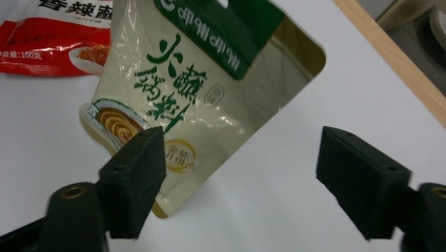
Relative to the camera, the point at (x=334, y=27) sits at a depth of 13.6 in.
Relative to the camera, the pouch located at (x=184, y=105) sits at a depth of 6.1 in.
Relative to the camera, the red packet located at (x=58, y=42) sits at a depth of 8.4 in.
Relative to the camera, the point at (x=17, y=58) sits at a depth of 8.2 in.
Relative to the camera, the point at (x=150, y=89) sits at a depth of 6.2 in.
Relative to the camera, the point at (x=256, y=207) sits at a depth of 8.4 in.
